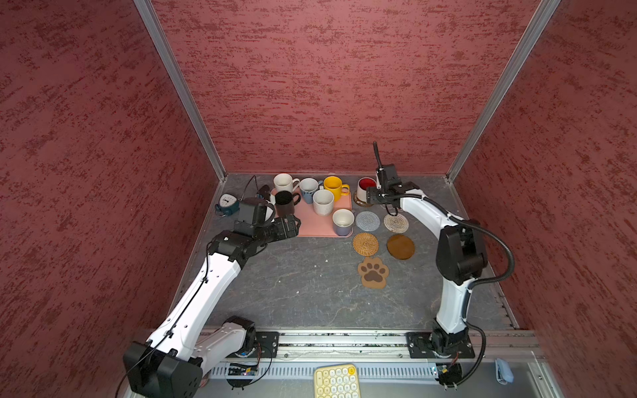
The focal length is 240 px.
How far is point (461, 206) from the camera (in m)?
1.189
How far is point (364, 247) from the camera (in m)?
0.977
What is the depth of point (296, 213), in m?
1.087
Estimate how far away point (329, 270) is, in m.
0.922
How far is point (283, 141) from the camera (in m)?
1.113
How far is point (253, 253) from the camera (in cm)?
56.5
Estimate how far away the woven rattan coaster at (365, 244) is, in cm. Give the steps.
Edge pixels: (356, 235), (374, 253)
Physical size ≈ 10.0 cm
Apparent size = √((374 - 356)² + (253 - 235)²) = 25 px
Distance from the camera = focal length · physical size / apparent size = 240 · 10.0 / 25 = 96.0 cm
